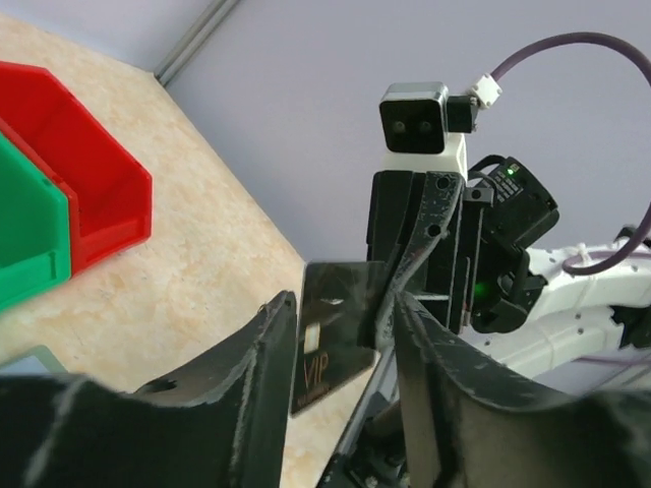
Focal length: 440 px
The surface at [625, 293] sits 44.5 centimeters from the camera.
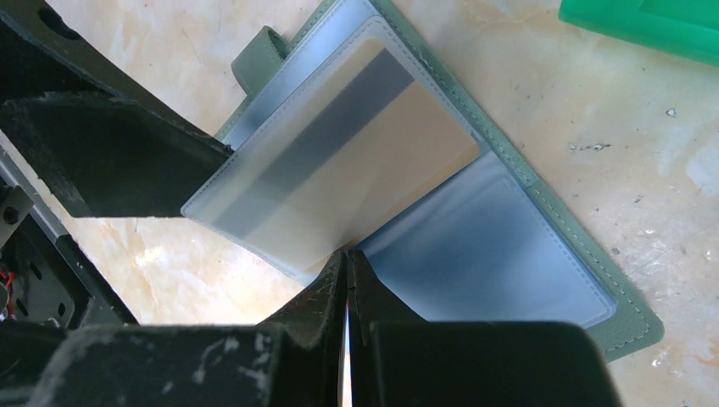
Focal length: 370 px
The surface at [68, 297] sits 23.8 centimeters from the camera.
